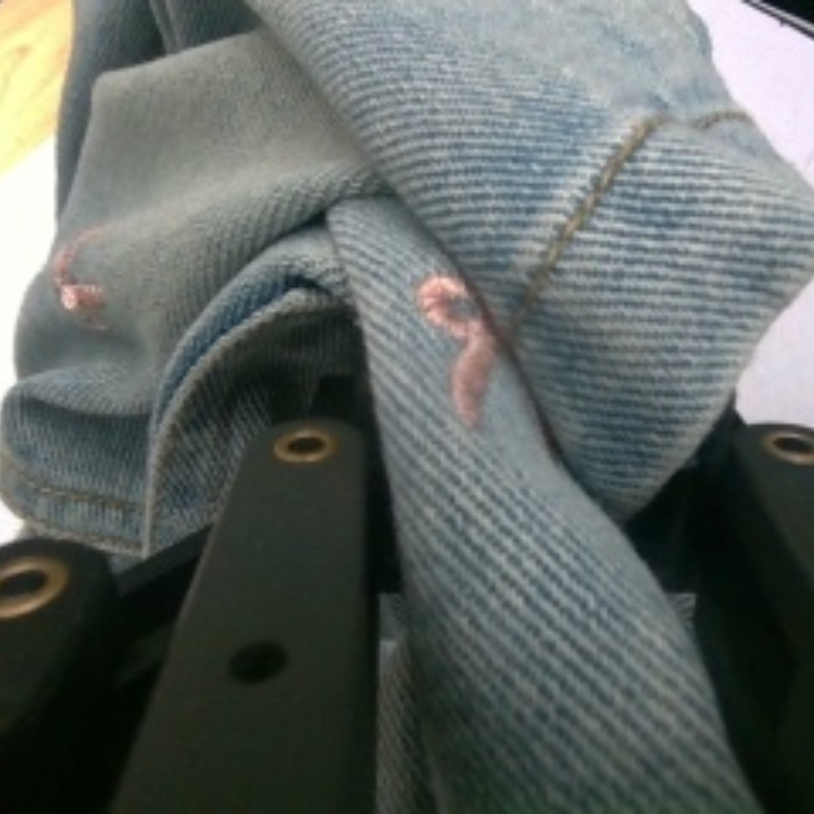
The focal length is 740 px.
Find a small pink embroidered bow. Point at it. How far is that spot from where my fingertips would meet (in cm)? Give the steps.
Where the fingertips would meet: pixel (494, 375), depth ≈ 10.8 cm
Small pink embroidered bow: pixel (442, 296), depth ≈ 8.0 cm
Forward = object depth − fingertip depth = 8.0 − 10.8 = -2.8 cm
Right of the fingertips ≈ -0.7 cm
Down from the fingertips ≈ -0.7 cm
Total distance = √(forward² + right² + down²) = √((-2.8)² + (-0.7)² + (-0.7)²) = 3.0 cm
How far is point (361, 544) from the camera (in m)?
0.066
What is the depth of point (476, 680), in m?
0.067
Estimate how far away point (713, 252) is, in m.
0.075
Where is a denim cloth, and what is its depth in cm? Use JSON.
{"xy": [459, 198], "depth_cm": 7.9}
